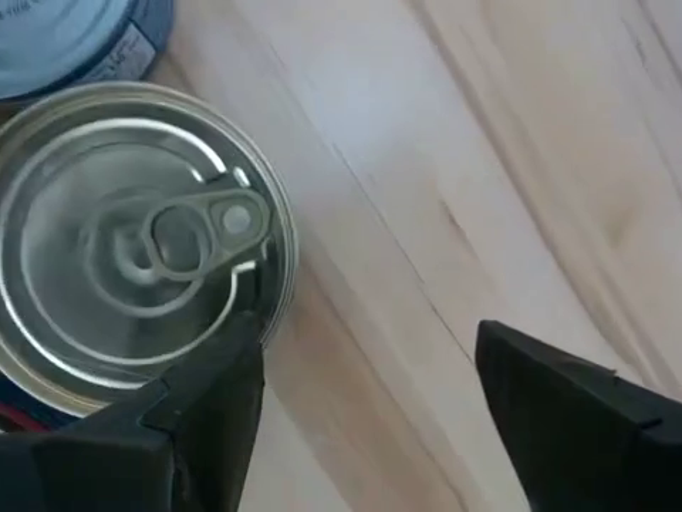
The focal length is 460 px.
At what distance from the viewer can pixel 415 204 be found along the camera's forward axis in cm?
16.2

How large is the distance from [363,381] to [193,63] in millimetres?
124

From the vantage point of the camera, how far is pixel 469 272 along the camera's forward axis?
0.164 m

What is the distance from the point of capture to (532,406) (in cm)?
8.3

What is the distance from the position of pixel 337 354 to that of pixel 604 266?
101 millimetres

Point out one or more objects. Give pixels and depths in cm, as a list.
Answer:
- gold-lidded tin (125,235): 11.7 cm

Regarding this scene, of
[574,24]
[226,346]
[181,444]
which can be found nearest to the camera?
[181,444]

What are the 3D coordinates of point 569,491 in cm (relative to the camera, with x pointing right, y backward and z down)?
(3.6, -7.4, 3.8)

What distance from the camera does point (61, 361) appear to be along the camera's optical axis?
0.116m

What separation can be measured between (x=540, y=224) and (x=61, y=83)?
0.156m

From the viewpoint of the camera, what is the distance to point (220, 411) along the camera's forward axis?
0.254 feet

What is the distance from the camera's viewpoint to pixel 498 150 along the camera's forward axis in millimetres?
162

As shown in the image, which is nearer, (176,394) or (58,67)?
(176,394)

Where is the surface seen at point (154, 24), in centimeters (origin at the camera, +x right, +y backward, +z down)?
(-5.6, -13.7, -6.9)

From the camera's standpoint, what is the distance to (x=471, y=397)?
0.548 feet

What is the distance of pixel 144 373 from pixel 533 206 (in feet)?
0.447

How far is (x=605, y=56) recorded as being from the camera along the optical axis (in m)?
0.163

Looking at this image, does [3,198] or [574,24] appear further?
[574,24]
